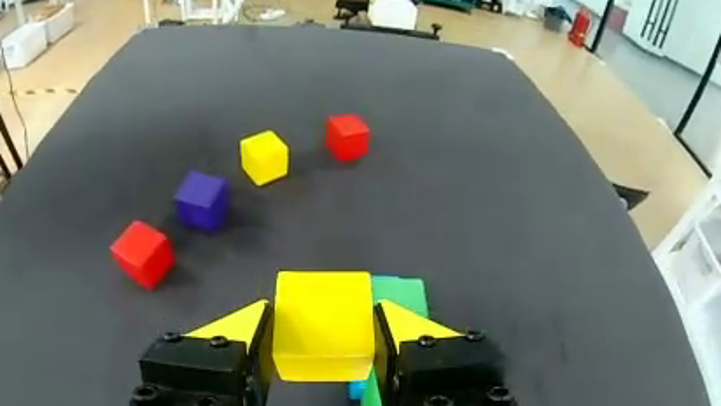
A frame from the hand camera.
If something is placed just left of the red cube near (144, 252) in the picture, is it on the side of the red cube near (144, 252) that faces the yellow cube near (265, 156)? no
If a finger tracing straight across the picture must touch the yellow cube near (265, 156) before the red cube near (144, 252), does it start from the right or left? right
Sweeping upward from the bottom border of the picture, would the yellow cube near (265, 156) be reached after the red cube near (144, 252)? yes
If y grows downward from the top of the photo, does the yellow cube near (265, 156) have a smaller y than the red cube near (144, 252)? yes
